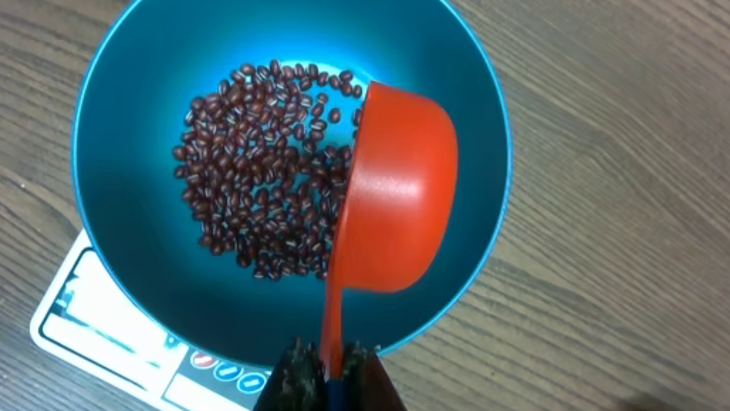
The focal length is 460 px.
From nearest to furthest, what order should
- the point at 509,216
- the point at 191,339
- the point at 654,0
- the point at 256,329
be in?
1. the point at 191,339
2. the point at 256,329
3. the point at 509,216
4. the point at 654,0

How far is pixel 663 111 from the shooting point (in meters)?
0.32

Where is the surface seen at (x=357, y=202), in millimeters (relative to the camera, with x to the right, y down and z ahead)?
(-2, -1, 112)

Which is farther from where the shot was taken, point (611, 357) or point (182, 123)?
point (611, 357)

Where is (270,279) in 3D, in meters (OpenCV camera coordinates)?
(-0.047, 0.037, 0.229)

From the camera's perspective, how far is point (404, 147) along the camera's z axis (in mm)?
116

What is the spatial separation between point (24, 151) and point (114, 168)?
112mm

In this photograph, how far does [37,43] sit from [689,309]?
0.44 meters

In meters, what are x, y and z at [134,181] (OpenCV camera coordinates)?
(-0.101, -0.011, 0.196)

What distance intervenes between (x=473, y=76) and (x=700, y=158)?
22.9 cm

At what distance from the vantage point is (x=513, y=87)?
30.1cm

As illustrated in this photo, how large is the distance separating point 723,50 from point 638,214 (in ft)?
0.44

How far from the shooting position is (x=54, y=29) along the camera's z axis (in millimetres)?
252

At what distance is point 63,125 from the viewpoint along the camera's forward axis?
25.1 cm

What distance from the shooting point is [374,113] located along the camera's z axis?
11.9 centimetres

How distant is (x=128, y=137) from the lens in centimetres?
19.1

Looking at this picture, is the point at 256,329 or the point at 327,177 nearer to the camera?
the point at 256,329

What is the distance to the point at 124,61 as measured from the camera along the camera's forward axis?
17.4cm

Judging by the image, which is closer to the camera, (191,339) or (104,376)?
(191,339)

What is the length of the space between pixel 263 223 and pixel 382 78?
96 millimetres

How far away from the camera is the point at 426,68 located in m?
0.21

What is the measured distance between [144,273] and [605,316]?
0.28 meters

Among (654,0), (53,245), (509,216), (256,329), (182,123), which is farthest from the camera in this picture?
(654,0)
